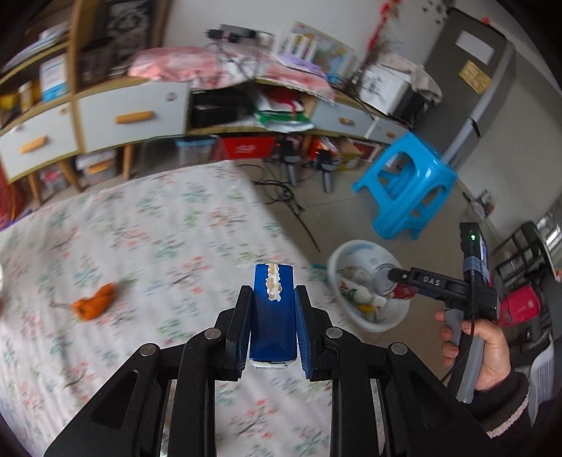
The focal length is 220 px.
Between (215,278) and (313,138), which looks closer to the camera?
(215,278)

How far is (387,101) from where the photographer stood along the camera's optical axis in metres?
1.004

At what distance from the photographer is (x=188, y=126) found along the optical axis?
0.685 meters

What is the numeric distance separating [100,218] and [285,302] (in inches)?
13.52

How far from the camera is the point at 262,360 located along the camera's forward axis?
0.287 ft

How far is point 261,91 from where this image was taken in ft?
2.631

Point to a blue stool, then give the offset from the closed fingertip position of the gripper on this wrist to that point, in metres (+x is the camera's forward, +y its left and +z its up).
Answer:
(407, 192), offset (0.740, -0.635, 0.251)

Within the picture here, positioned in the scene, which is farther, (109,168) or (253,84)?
(253,84)

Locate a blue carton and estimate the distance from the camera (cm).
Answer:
[273,323], 9.8 cm

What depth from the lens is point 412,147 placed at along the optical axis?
827 millimetres

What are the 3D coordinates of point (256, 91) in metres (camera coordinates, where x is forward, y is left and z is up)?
(0.786, 0.080, 0.637)

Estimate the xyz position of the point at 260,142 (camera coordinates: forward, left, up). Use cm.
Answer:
(90.9, 6.4, 43.0)

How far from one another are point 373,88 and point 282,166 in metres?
0.855

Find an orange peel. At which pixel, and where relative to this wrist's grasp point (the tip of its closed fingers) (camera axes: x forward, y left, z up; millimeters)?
(94, 305), offset (61, 228, -51)

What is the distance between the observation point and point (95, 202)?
28.1cm

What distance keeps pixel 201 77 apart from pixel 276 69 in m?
0.333

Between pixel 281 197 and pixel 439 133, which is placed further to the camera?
pixel 439 133

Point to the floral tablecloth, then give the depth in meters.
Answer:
(148, 246), 0.280 meters

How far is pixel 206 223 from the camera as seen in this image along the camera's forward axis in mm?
336

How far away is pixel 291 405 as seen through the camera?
0.211 meters

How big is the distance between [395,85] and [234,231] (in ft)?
4.389
